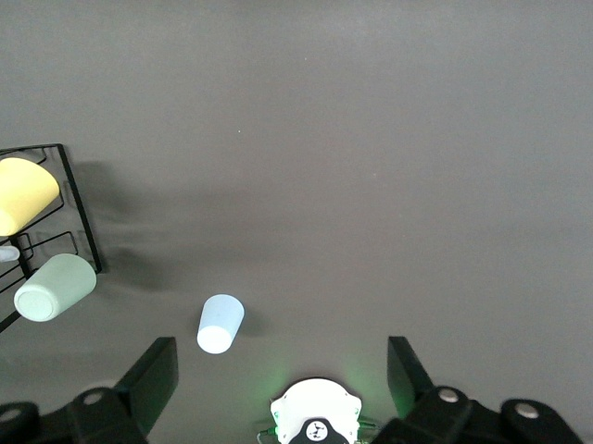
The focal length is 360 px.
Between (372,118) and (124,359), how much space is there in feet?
2.139

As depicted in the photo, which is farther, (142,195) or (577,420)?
(577,420)

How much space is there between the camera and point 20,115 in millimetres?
535

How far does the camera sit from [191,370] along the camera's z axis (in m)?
0.724

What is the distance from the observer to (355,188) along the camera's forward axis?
58.5cm

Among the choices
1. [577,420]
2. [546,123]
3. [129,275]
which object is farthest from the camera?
[577,420]

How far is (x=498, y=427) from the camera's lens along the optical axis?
0.097m

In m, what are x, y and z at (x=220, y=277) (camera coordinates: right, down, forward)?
(-0.142, 0.098, 0.644)

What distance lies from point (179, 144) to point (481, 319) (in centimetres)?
63.4

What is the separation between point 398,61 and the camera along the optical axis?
0.515 metres

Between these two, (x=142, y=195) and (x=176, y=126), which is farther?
(x=142, y=195)

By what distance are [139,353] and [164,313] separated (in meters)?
0.116

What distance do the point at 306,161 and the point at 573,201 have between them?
45.6 cm

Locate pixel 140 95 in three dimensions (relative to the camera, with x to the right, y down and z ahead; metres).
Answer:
(-0.234, -0.189, 0.526)

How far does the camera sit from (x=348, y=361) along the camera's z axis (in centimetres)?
72.0

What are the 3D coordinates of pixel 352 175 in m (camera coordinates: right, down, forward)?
(0.086, -0.077, 0.577)

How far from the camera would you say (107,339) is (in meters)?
0.691

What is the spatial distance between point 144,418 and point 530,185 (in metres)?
0.651

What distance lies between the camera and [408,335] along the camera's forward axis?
698 millimetres

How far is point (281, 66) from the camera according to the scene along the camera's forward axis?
1.689ft

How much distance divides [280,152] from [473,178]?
316 mm

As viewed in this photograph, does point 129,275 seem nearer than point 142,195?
No

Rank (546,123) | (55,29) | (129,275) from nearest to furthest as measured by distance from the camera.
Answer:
(55,29)
(546,123)
(129,275)
